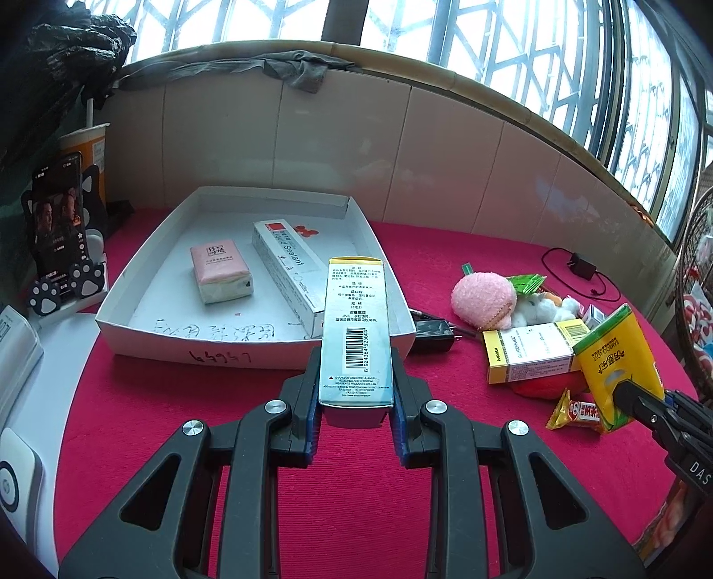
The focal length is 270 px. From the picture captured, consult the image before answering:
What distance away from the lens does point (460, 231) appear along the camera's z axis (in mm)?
517

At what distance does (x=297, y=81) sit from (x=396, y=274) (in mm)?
306

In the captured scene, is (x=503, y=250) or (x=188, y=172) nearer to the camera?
(x=188, y=172)

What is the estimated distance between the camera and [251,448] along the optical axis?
0.061 meters

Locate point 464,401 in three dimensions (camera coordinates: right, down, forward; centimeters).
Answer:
(9.2, 9.1, 20.0)

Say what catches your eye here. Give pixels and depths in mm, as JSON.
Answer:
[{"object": "pale blue carton", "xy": [357, 330], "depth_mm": 100}, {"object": "pink plush ball", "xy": [484, 299], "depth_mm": 253}, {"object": "red cloth", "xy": [149, 401], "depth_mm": 144}, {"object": "pink tissue pack", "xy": [221, 272], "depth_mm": 225}, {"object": "long sealant box", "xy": [290, 272], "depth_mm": 243}]

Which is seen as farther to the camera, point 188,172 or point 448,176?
point 448,176

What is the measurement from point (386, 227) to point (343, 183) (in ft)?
0.342

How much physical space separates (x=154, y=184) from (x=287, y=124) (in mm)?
248

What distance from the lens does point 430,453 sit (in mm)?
66

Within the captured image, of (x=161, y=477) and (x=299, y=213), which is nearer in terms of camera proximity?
(x=161, y=477)

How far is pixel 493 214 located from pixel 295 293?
1.531ft

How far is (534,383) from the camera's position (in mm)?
196

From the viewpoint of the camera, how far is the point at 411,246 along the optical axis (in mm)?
416

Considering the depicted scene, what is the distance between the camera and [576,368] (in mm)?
179

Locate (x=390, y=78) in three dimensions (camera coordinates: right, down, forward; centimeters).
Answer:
(6.2, -35.0, 34.9)

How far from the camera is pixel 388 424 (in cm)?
17.5

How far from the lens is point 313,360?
102mm
